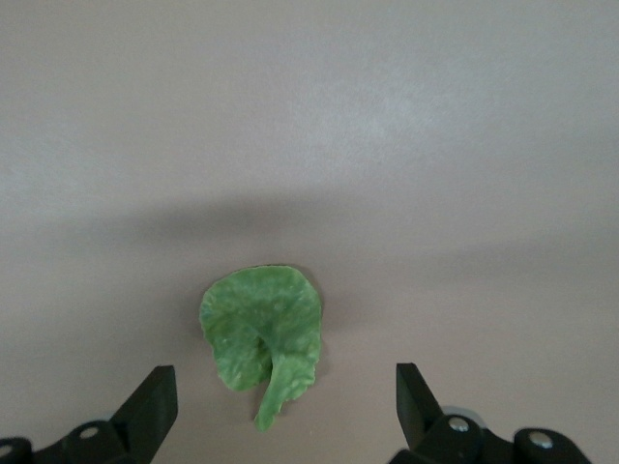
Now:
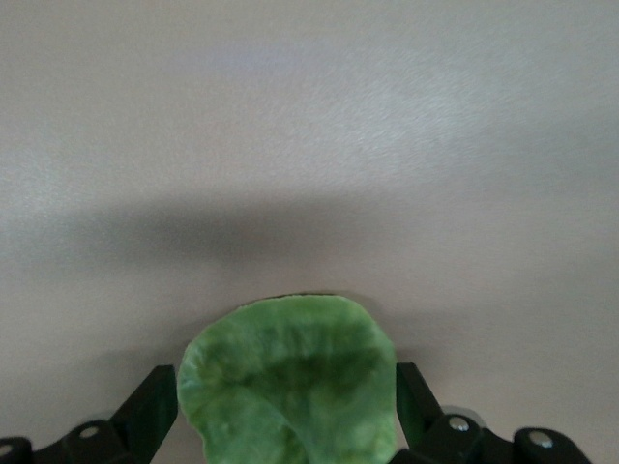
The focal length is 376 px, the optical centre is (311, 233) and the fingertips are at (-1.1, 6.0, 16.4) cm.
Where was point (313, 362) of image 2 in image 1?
[274, 302]
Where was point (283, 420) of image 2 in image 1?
[257, 333]
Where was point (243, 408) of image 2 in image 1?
[235, 328]
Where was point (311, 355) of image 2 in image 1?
[273, 299]
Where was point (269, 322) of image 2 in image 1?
[250, 280]
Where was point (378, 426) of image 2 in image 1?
[310, 339]
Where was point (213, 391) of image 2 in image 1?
[219, 317]
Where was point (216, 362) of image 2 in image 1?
[221, 301]
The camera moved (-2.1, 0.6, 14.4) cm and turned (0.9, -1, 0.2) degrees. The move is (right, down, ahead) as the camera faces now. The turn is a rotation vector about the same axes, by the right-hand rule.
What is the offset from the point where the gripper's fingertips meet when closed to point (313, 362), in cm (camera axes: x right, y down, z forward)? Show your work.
In image 1: (274, 302)
Lens distortion: small
With the camera's turn undone = (274, 302) rotated by (-0.9, 1, -0.2) degrees = (281, 308)
Shift in y = 308 - 362 = -54 px
Pixels from centre = 308 - 233 = 75 px
Depth = (focal length * move down - pixels from centre * move ahead) / shift = (376 * 0.6 - 75 * 14.4) / (-54) = (225.6 - 1080) / (-54) = -854.4 / (-54) = 15.8 cm
Right of the camera = (x - centre x) * depth / focal length = (313 - 311) * 15.8 / 376 = 0.1 cm
Down from the camera = (y - centre y) * depth / focal length = (362 - 233) * 15.8 / 376 = 5.4 cm
From the fingertips = (right, down, depth) - fingertips = (0.1, 5.4, 15.8) - (-1.1, 6.0, 16.4) = (1.2, -0.6, -0.6) cm
Between the fingers? yes
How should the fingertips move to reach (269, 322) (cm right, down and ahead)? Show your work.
In image 1: (250, 280)
Lens distortion: small
With the camera's turn undone = (250, 280) rotated by (-0.9, 1, -0.2) degrees = (257, 286)
Shift in y = 286 - 322 = -36 px
Pixels from centre = 286 - 233 = 53 px
Depth = (focal length * move down - pixels from centre * move ahead) / shift = (376 * 0.6 - 53 * 14.4) / (-36) = (225.6 - 763.2) / (-36) = -537.6 / (-36) = 14.9 cm
Right of the camera = (x - centre x) * depth / focal length = (269 - 311) * 14.9 / 376 = -1.7 cm
Down from the camera = (y - centre y) * depth / focal length = (322 - 233) * 14.9 / 376 = 3.5 cm
From the fingertips = (right, down, depth) - fingertips = (-1.7, 3.5, 14.9) - (-1.1, 6.0, 16.4) = (-0.6, -2.5, -1.5) cm
Between the fingers? no
